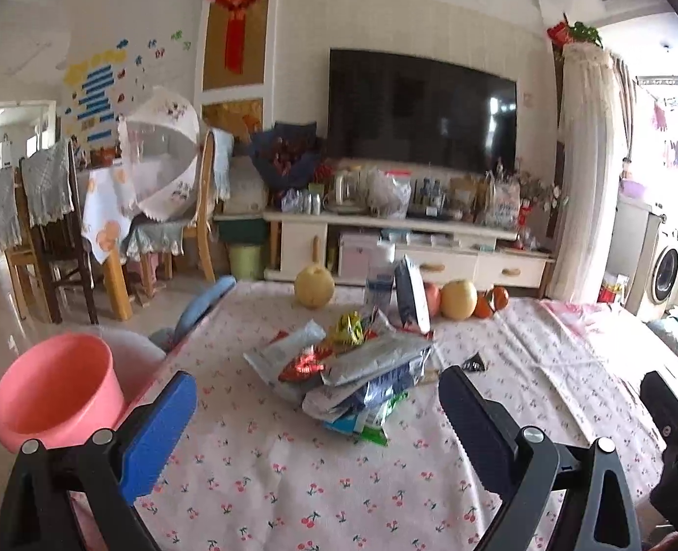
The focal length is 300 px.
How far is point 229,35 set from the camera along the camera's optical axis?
1390 mm

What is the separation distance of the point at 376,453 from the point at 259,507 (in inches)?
5.32

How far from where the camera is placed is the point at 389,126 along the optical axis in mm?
1591

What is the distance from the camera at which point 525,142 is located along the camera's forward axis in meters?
1.601

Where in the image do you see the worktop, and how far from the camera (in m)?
(322, 496), 0.226 m

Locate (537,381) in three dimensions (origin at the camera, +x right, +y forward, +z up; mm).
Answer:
(322, 383, -164)

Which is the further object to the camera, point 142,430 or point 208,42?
point 208,42

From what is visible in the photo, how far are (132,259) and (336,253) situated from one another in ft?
3.826

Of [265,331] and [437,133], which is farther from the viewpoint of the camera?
[437,133]

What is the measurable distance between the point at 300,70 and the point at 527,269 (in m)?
1.833

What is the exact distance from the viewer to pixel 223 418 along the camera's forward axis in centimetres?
30.5

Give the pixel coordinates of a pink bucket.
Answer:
(52, 388)

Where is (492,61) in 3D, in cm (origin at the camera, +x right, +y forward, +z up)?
(104.3, 142.2, 141.5)

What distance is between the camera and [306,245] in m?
1.588

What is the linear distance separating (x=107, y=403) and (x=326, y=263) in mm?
1435

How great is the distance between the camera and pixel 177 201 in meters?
1.306

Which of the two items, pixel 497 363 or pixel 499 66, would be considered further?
pixel 499 66

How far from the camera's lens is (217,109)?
5.191 feet

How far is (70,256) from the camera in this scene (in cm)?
101.8
